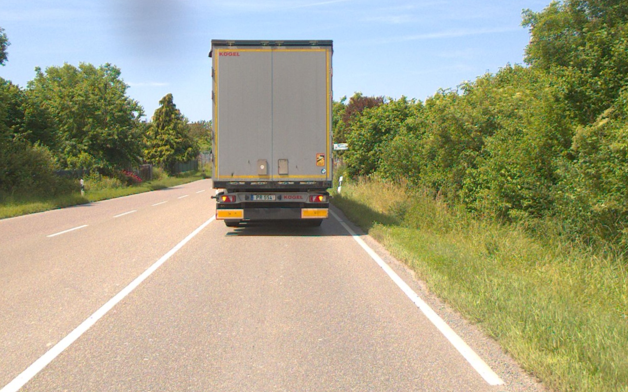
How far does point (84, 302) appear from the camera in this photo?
8.35 m

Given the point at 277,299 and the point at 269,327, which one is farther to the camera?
the point at 277,299

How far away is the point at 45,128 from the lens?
1392 inches

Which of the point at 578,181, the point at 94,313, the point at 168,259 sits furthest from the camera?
the point at 578,181

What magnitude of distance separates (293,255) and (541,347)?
23.5 feet

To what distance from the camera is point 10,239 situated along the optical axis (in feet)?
52.2

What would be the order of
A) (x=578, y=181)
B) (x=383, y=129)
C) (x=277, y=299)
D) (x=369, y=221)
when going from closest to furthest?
(x=277, y=299), (x=578, y=181), (x=369, y=221), (x=383, y=129)

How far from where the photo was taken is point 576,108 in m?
15.0

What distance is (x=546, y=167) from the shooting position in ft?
54.6

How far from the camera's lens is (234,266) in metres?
11.3

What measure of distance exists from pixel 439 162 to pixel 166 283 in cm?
1721

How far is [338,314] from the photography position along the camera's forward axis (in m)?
7.77

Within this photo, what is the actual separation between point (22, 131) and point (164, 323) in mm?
29444

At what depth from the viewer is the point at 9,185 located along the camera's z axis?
31640mm

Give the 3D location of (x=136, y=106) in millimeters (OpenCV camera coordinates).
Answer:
(-11501, -5517, 48487)

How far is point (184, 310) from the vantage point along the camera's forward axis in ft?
26.0

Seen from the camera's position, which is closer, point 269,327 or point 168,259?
point 269,327

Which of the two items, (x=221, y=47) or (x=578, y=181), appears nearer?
(x=578, y=181)

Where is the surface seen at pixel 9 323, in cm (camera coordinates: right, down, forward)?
(-295, 117, 728)

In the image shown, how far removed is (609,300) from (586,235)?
5275mm

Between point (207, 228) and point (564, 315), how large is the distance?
12.1 metres

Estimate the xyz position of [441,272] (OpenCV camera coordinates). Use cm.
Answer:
(158, 90, 950)

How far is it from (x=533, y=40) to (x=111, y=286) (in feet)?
118
